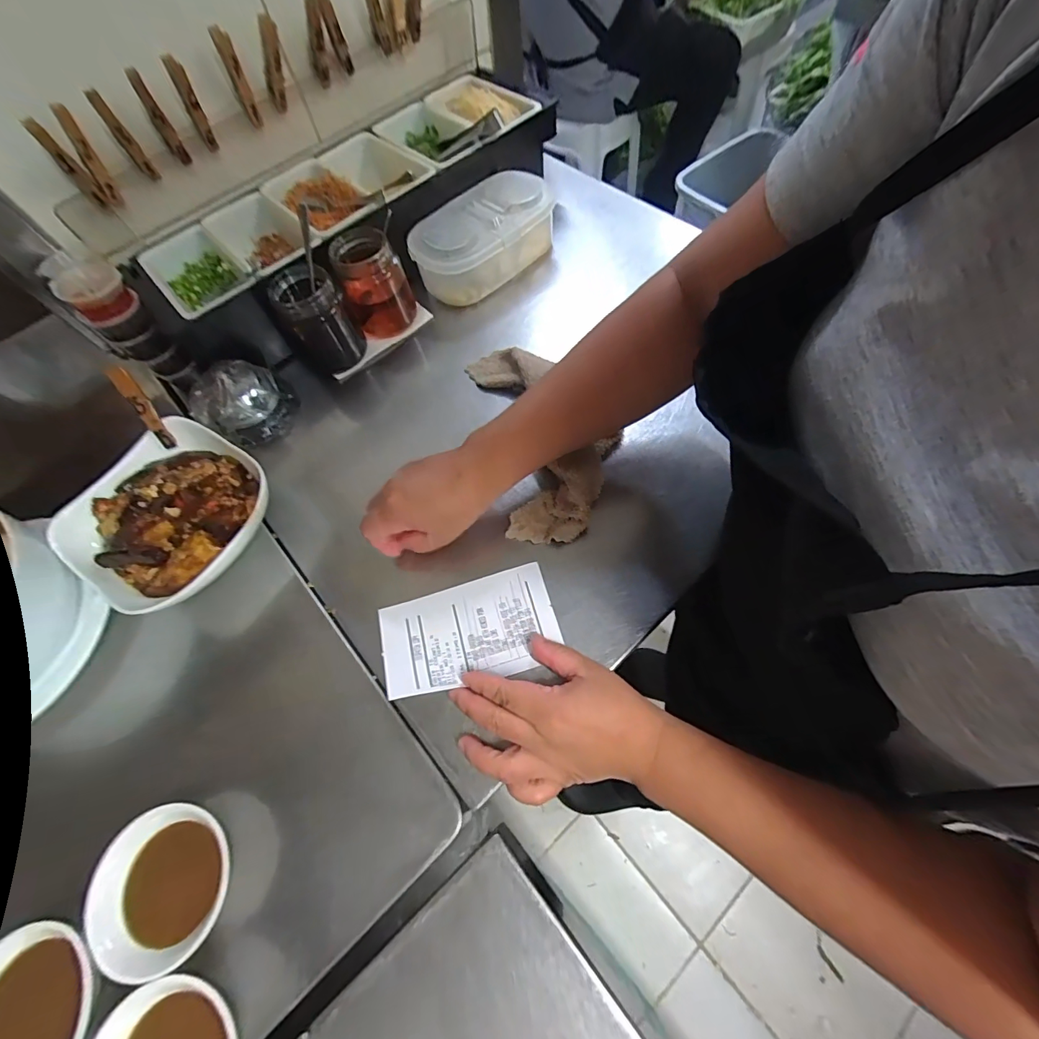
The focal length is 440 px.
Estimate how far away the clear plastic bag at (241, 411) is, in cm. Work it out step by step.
Edge pixels: (199, 375), (289, 430)
Real size ≈ 10.4 cm
Apparent size = sqrt((289 - 199)^2 + (430 - 375)^2) = 105 px
Depth = focal length * real size / apparent size = 440 * 10.4 / 105 = 43.6 cm
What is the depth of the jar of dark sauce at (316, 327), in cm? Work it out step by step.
Edge pixels: (287, 268), (344, 372)
Real size ≈ 12.1 cm
Apparent size = sqrt((344 - 287)^2 + (372 - 268)^2) = 119 px
Depth = focal length * real size / apparent size = 440 * 12.1 / 119 = 44.7 cm
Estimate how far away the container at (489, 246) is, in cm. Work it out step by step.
Edge pixels: (421, 280), (552, 193)
Real size ≈ 17.5 cm
Apparent size = sqrt((552 - 421)^2 + (280 - 193)^2) = 157 px
Depth = focal length * real size / apparent size = 440 * 17.5 / 157 = 49.0 cm
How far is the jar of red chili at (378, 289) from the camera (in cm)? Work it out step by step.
Edge pixels: (352, 230), (395, 337)
Real size ≈ 12.0 cm
Apparent size = sqrt((395 - 352)^2 + (337 - 230)^2) = 115 px
Depth = focal length * real size / apparent size = 440 * 12.0 / 115 = 45.9 cm
